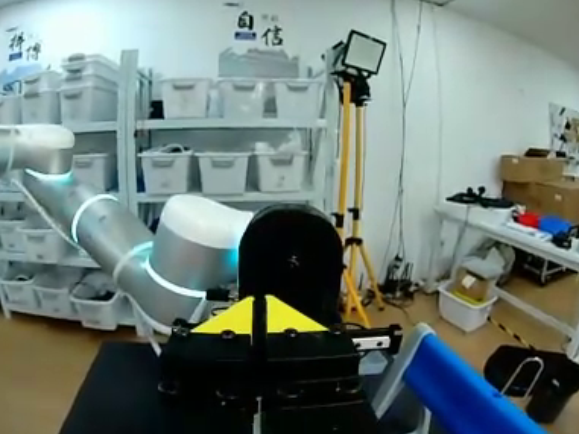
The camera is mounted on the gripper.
10 cm of clearance, enough for the small white box at [222, 170]? Reply YES or NO.
=> NO
how far away is the small white box at [222, 170] from the camera in this shot
No need to be exact.
=> 171 cm
